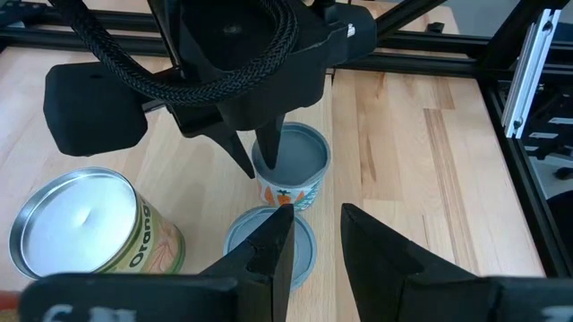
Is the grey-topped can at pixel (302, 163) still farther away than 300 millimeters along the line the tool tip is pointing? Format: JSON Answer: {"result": false}
